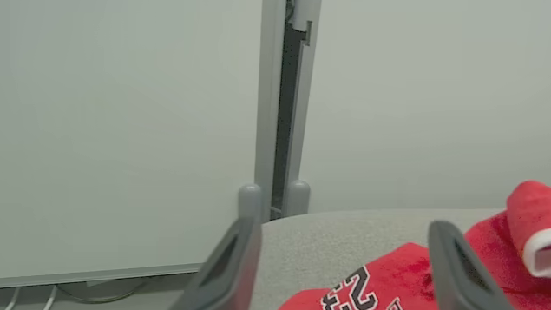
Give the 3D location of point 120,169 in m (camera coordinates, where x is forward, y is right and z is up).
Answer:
(0.664, -0.223, -0.024)

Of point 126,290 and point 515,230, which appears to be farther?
point 126,290

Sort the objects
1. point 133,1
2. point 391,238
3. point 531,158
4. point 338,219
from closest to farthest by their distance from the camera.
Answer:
point 391,238 → point 338,219 → point 133,1 → point 531,158

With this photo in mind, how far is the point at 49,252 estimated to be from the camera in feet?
2.325

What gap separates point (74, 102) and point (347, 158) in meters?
0.403

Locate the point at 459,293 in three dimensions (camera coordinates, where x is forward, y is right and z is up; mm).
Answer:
(76, 35, -27)

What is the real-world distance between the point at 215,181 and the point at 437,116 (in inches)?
15.12

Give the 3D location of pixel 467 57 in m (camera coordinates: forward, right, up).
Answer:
(0.658, 0.303, 0.157)

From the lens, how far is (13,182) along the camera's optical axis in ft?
2.131

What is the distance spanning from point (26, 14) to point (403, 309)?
0.548 metres

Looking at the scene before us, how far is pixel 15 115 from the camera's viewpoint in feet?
1.997

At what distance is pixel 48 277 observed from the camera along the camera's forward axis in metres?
0.729

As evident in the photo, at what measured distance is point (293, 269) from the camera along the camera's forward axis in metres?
0.367

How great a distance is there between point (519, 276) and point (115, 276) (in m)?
0.689

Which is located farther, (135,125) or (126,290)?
(126,290)

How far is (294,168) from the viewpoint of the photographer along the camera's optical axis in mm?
716

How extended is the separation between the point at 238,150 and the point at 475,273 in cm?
60.5

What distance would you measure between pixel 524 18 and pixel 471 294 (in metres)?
0.703

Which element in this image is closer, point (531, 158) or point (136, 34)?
point (136, 34)

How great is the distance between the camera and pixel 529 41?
0.653 meters

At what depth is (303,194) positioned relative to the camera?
2.417 feet

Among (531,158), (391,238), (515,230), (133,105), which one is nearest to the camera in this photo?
(515,230)

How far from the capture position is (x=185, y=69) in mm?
612
